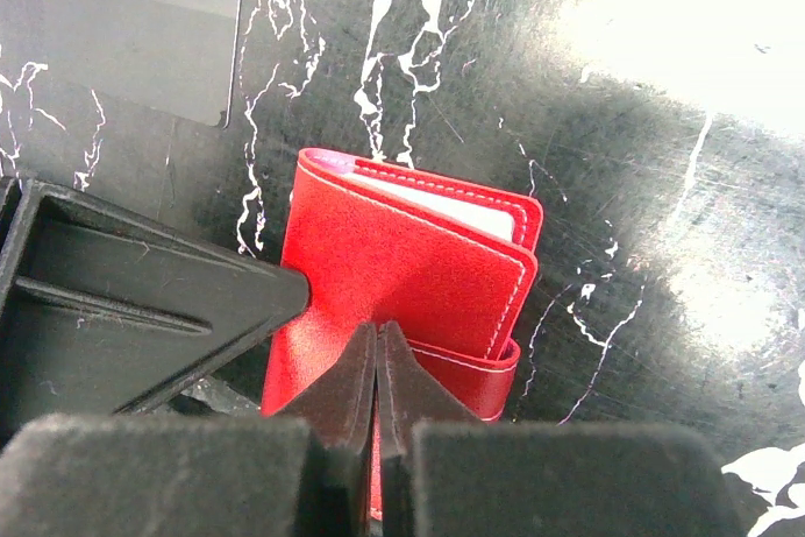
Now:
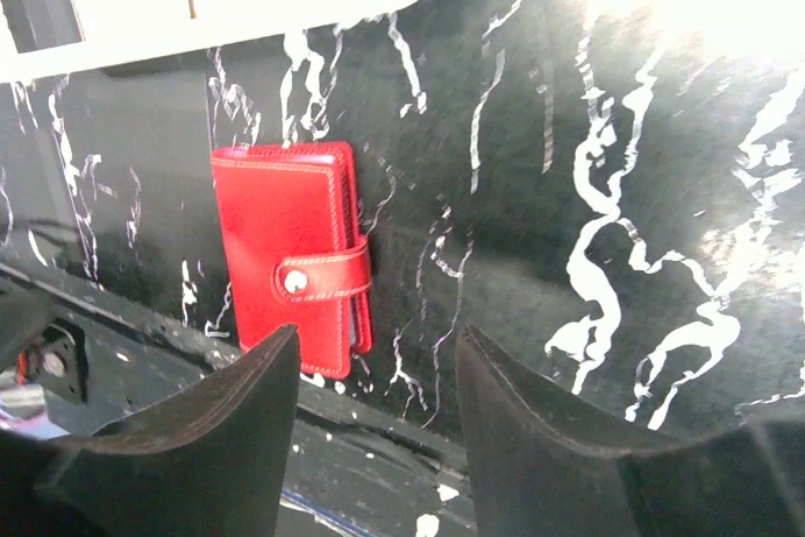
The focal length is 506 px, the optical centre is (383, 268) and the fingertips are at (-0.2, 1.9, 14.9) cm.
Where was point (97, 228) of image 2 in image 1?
[26, 168]
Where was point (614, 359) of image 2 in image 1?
out of view
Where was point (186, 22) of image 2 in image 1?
out of view
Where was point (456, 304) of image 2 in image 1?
[587, 385]
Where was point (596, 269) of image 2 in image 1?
out of view
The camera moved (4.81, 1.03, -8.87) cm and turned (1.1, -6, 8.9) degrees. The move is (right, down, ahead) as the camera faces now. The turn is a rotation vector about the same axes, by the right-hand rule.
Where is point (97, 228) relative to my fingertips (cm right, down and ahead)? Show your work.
In image 1: (26, 168)
Lens distortion: small
Without the rotation = (26, 168) rotated by (-1.1, 6, -8.9) degrees = (91, 233)
Disparity in x = 91 - 97 = -6 px, too small to triangulate
Depth by eye: about 32.0 cm
Right of the camera: about -18.3 cm
Down from the camera: about -2.5 cm
Offset = (right, down, depth) - fingertips = (-18.3, -2.5, 32.0) - (-0.2, 1.9, 14.9) = (-18.1, -4.4, 17.1) cm
Between the fingers? no
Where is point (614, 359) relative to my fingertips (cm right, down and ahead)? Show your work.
In image 1: out of view, so can't triangulate
Depth by eye: about 20.9 cm
Right of the camera = (x - centre x) * depth / focal length = (614 - 383) * 20.9 / 506 = 9.5 cm
Down from the camera = (y - centre y) * depth / focal length = (359 - 268) * 20.9 / 506 = 3.8 cm
Offset = (right, down, depth) - fingertips = (9.5, 3.8, 20.9) - (-0.2, 1.9, 14.9) = (9.7, 1.9, 6.0) cm
Between the fingers? no
